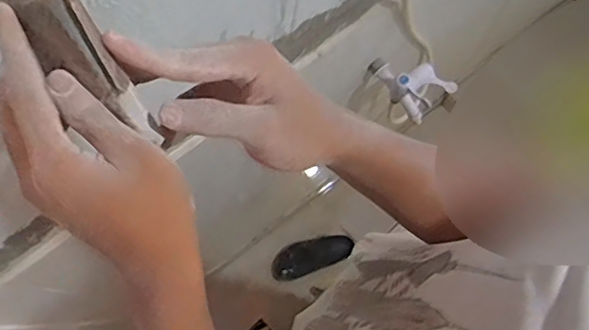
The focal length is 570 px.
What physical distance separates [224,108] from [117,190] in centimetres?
7.7

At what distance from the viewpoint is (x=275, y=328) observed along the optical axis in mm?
1900

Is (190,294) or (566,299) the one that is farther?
(190,294)

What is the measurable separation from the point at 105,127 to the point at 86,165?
0.026 meters

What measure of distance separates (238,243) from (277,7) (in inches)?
50.66

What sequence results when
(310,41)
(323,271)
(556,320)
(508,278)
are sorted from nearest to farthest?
(556,320)
(508,278)
(310,41)
(323,271)

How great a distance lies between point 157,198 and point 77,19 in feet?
0.345

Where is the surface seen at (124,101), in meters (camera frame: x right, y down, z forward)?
(-0.098, -0.037, 0.332)

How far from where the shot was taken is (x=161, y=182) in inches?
13.01

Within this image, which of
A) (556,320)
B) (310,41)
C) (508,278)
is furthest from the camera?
(310,41)

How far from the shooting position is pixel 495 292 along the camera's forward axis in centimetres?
31.9

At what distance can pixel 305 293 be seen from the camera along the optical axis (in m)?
1.900

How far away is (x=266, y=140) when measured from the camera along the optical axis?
34.3cm

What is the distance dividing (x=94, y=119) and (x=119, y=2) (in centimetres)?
22.0

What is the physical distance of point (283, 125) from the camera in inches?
13.53

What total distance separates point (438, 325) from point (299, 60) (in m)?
0.624

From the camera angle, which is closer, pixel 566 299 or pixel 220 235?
pixel 566 299

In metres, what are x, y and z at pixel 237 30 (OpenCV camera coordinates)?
(-0.068, -0.159, 0.679)

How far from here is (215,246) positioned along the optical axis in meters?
1.874

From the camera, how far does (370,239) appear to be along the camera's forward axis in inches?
23.36

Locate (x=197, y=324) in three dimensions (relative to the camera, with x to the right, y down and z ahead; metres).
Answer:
(-0.058, 0.095, 0.342)

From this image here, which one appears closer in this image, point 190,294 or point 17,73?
point 17,73

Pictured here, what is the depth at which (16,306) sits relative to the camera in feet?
3.545
